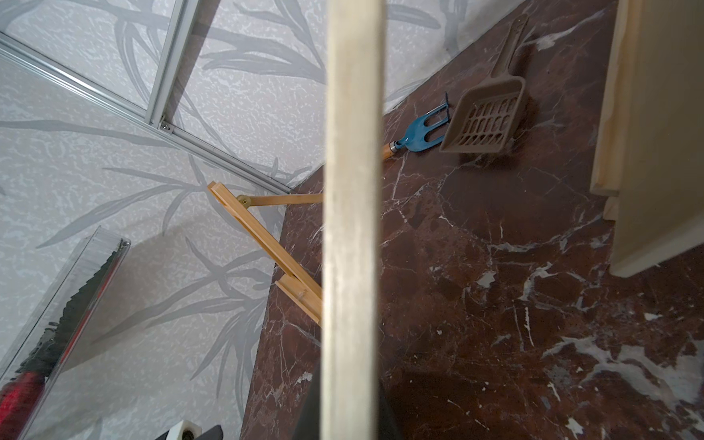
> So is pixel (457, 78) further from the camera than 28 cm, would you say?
yes
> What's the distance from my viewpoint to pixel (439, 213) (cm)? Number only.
37.8
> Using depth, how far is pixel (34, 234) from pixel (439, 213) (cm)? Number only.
73.0
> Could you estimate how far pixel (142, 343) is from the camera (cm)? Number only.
54.7
